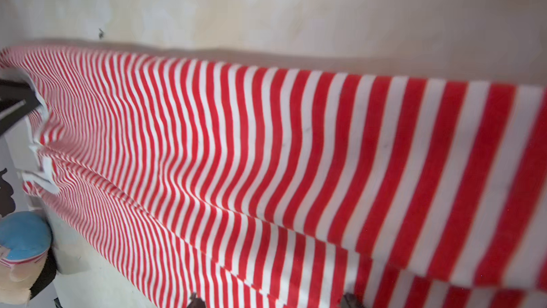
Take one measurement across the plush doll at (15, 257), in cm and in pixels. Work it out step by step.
Actual size ≈ 16.2 cm
Edges: (8, 303), (23, 211)
Size in pixels = √((23 − 8)² + (303 − 211)²) = 93 px
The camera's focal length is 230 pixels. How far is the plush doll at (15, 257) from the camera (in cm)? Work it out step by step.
Depth = focal length × actual size ÷ size in pixels = 230 × 16.2 ÷ 93 = 40.1 cm
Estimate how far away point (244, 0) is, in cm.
9.8
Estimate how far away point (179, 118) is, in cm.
12.9
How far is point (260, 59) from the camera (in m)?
0.099
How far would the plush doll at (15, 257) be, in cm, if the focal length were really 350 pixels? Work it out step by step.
Depth = focal length × actual size ÷ size in pixels = 350 × 16.2 ÷ 93 = 61.0 cm
